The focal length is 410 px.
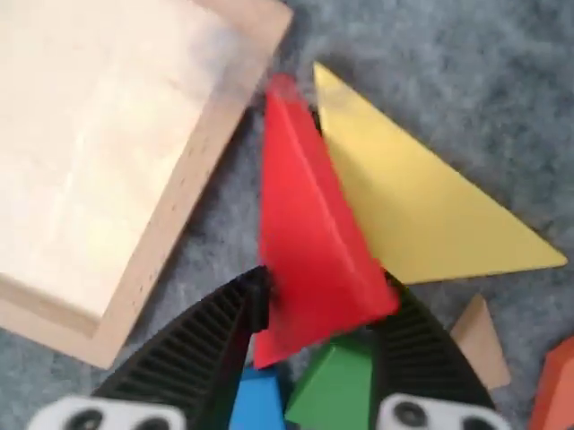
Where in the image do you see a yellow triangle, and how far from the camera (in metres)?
[413,215], 0.118 metres

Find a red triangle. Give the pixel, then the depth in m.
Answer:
(310, 241), 0.101 m

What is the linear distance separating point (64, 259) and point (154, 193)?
0.123 feet

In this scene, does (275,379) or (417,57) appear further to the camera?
(275,379)

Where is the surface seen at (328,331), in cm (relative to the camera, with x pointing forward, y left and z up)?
(9.7, -1.1, -2.9)

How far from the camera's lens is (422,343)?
9.2 cm

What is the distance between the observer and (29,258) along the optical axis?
0.13 m

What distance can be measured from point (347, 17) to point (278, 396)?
0.393 feet

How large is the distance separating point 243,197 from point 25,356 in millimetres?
96

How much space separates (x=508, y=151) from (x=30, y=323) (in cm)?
15.5

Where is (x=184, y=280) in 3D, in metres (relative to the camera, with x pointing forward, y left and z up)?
(0.134, 0.032, -0.023)

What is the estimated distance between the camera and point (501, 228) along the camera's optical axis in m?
0.12

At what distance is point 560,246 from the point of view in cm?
12.4

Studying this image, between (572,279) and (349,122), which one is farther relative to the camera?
(572,279)

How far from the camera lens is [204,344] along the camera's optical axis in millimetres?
90

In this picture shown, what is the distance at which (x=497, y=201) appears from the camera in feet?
0.41

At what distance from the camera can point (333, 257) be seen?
0.308ft

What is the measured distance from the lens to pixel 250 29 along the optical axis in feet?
0.34
